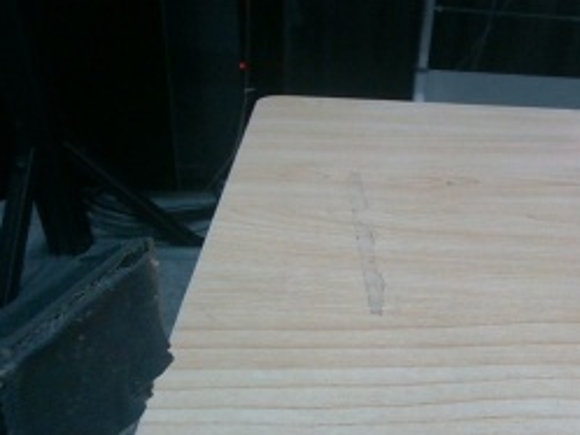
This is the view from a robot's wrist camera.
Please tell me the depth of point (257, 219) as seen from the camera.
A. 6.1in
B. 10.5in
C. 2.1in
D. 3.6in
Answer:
B
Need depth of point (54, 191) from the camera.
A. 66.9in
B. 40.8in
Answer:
B
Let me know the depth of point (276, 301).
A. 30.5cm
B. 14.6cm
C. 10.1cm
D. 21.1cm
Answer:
D
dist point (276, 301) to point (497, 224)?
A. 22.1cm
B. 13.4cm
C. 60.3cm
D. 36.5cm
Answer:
B
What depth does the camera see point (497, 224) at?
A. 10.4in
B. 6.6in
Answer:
A
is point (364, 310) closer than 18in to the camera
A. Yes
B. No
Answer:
A
